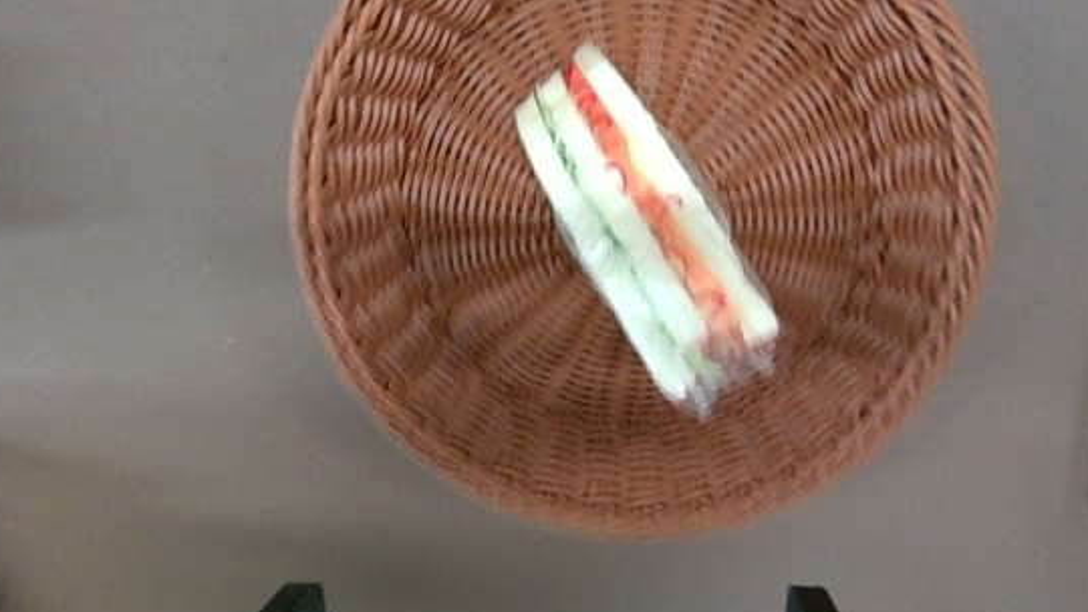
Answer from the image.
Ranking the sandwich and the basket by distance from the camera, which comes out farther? The basket
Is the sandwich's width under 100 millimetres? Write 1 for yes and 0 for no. 1
